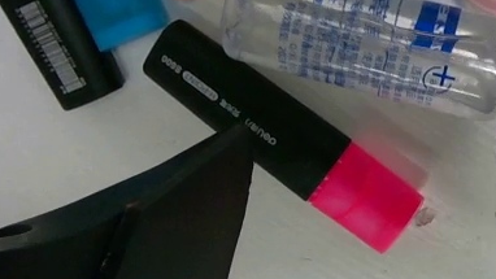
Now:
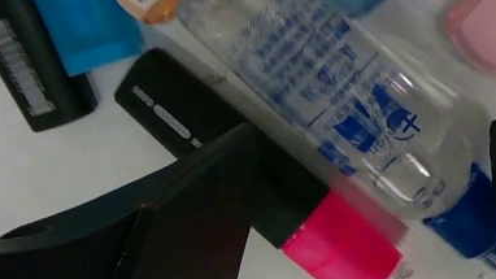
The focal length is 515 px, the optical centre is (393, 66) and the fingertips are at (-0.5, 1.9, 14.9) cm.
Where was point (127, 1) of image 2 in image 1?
out of view
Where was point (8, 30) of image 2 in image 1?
[40, 11]
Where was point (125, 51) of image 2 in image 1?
[152, 22]
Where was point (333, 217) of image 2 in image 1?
[354, 167]
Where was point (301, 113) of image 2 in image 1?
[324, 73]
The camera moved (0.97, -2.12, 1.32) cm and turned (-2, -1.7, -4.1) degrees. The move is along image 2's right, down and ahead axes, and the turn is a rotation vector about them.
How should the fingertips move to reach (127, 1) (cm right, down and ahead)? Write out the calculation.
Match in image 1: out of view, so can't triangulate
Estimated depth ≈ 15.1 cm
Right of the camera = (x − centre x) × depth / focal length = (127 − 393) × 15.1 / 515 = -7.8 cm
Down from the camera = (y − centre y) × depth / focal length = (1 − 66) × 15.1 / 515 = -1.9 cm
Offset = (right, down, depth) − fingertips = (-7.8, -1.9, 15.1) − (-0.5, 1.9, 14.9) = (-7.3, -3.8, 0.2) cm
Would the fingertips close on that exact spot? no
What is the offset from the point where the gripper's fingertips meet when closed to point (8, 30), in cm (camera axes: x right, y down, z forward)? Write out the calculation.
Match in image 1: (40, 11)
Lens distortion: small
With the camera's turn undone = (40, 11) rotated by (2, 1.7, 4.1) degrees = (66, -30)
Parallax in y = -30 − 30 = -60 px
Pixels from centre = -30 − 66 = -96 px
Depth = (focal length × move down − pixels from centre × move ahead) / parallax = (515 × (-2.12) − (-96) × 1.32) / (-60) = (-1091.8 − (-126.72)) / (-60) = -965.08 / (-60) = 16.1 cm
Right of the camera ≈ -12.2 cm
Down from the camera ≈ -1.1 cm
Offset = (right, down, depth) − fingertips = (-12.2, -1.1, 16.1) − (-0.5, 1.9, 14.9) = (-11.7, -3.0, 1.2) cm
Would the fingertips close on that exact spot? no
